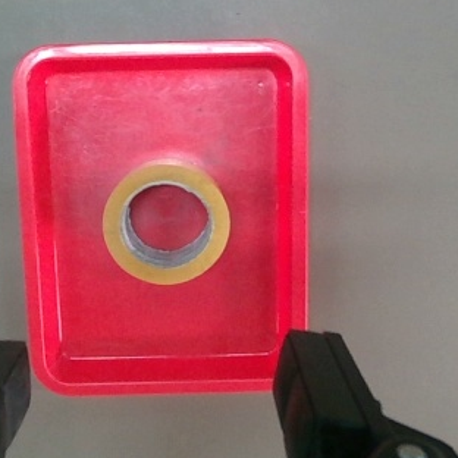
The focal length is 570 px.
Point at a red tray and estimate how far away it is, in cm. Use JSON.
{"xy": [162, 153], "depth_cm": 54.5}
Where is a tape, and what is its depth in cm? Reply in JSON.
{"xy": [154, 266], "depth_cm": 51.0}
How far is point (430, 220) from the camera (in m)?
0.55
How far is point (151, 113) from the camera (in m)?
0.54
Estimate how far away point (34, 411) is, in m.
0.58
